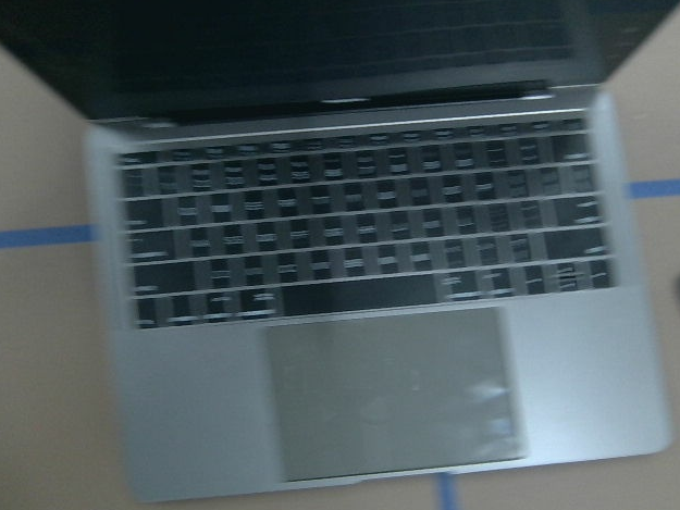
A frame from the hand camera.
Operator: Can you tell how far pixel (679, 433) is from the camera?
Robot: 28.4 cm
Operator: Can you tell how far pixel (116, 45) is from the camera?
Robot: 21.6 cm
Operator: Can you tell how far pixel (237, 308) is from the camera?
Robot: 28.1 cm
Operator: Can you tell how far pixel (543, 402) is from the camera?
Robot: 27.8 cm
